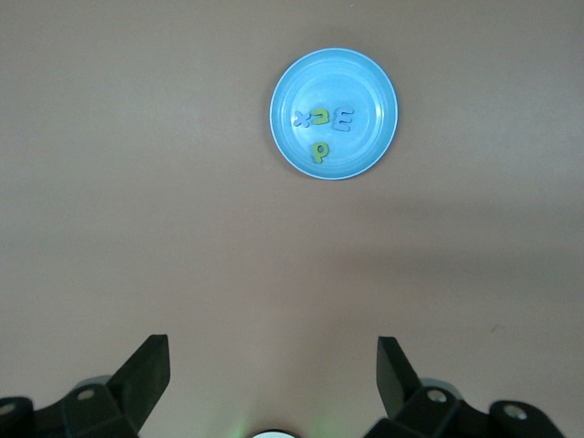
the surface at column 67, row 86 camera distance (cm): 58.3
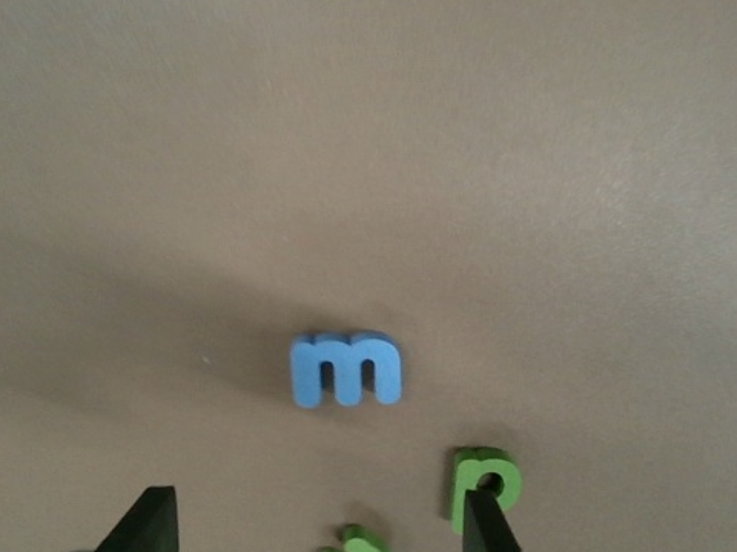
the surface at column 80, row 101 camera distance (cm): 18.0
